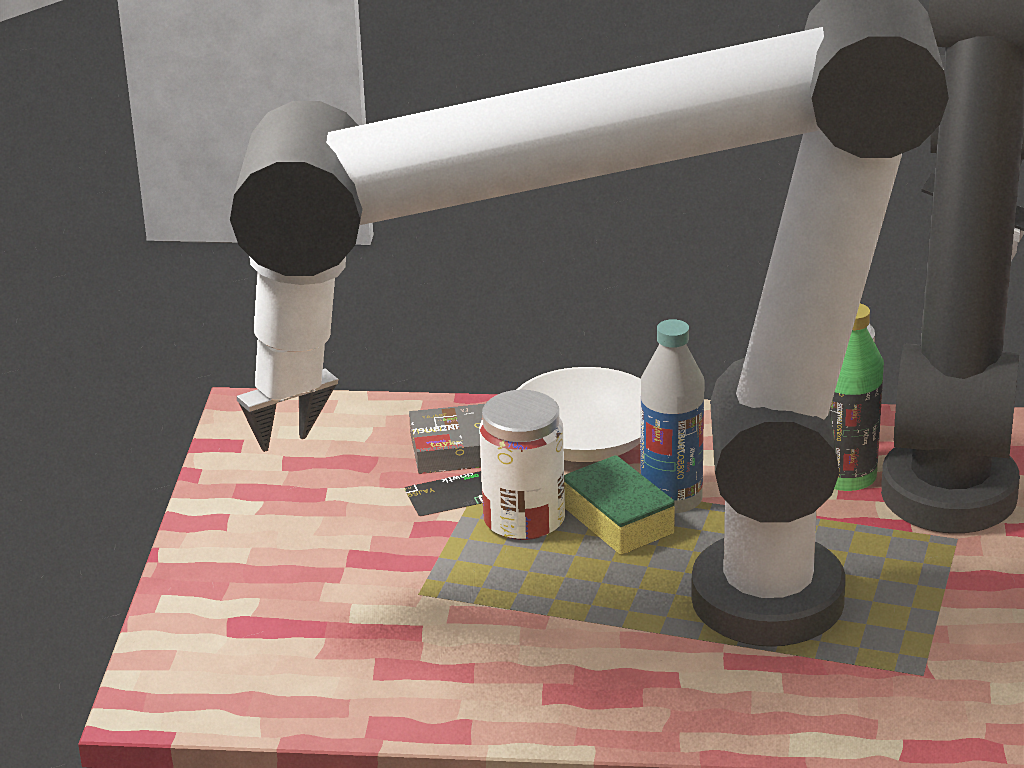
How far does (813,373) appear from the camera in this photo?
2047mm

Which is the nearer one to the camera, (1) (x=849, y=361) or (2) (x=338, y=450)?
(1) (x=849, y=361)

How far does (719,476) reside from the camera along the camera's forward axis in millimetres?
2082

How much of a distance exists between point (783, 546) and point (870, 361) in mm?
257

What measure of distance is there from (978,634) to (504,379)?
1.994m

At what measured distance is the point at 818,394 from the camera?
206.1 centimetres

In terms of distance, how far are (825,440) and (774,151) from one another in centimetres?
281.5

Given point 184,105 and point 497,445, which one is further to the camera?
point 184,105

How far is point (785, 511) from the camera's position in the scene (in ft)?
6.886

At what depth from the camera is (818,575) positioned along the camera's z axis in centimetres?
219.6

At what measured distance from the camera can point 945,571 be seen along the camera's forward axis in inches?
88.77

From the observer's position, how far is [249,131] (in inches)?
173.99

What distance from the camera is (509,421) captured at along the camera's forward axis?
7.416ft

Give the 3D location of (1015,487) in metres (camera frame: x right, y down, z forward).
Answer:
(0.482, 0.099, 2.314)

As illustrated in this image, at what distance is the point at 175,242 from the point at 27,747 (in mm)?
1458

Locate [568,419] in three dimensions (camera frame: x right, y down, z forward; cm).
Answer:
(5.8, 3.7, 249.0)

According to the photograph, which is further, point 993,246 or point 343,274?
point 343,274
